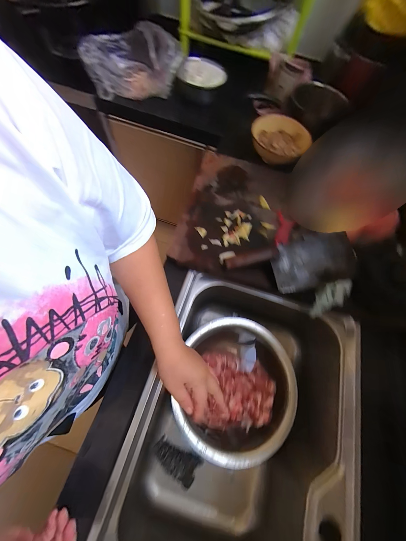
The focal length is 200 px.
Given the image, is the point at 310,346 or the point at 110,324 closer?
the point at 110,324

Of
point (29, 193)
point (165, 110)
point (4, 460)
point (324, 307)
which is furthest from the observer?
point (165, 110)

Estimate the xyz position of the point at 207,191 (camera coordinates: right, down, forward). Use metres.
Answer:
(0.013, -0.221, 0.570)

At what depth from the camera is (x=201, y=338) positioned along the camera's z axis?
0.539 meters

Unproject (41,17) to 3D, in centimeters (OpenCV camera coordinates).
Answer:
(-59.7, -93.7, 75.4)

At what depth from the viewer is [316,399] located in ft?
1.640

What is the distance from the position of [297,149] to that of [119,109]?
65.6 cm

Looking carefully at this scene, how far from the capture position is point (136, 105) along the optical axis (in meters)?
0.728

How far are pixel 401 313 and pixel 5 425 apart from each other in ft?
2.250

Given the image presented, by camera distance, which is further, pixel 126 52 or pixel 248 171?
pixel 126 52

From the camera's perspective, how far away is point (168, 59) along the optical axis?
2.153 feet

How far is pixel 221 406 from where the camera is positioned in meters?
0.335

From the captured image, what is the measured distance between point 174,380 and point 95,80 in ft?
3.202

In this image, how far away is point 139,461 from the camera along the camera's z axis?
46.5 cm

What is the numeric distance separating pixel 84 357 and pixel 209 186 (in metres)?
0.505

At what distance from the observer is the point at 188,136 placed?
29.45 inches

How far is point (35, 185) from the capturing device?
165mm

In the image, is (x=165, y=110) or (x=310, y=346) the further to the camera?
(x=165, y=110)

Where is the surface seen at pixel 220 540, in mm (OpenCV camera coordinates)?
(37, 566, 427)

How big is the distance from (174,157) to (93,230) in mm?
863

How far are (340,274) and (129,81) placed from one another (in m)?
0.956

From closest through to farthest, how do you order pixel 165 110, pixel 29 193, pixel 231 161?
pixel 29 193 < pixel 231 161 < pixel 165 110

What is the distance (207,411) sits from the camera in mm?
471
